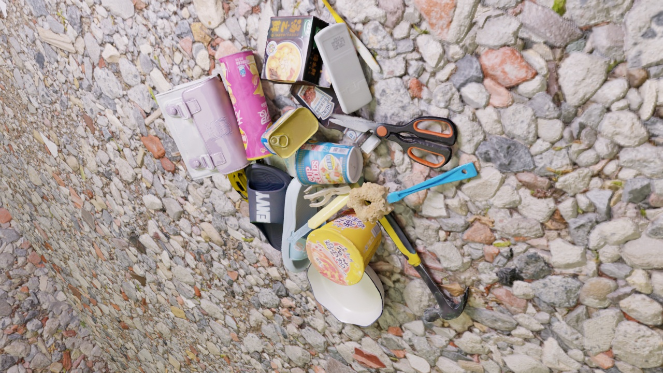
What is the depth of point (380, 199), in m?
0.849
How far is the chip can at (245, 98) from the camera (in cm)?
96.1
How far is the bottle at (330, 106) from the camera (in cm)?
88.6
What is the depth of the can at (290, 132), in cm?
91.5
